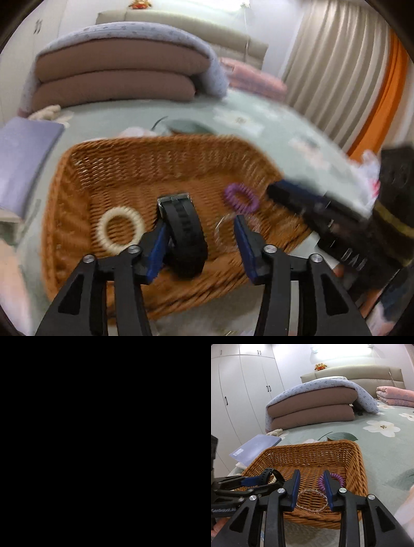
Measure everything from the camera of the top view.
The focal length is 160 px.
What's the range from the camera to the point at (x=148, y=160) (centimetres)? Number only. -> 20.1
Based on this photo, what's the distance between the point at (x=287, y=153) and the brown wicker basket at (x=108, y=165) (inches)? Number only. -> 18.0
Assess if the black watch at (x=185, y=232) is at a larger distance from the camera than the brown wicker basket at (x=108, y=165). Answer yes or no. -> no
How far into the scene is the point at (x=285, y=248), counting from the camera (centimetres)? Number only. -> 12.8
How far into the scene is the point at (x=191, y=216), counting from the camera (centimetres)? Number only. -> 11.0
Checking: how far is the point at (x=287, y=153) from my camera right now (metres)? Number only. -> 0.434
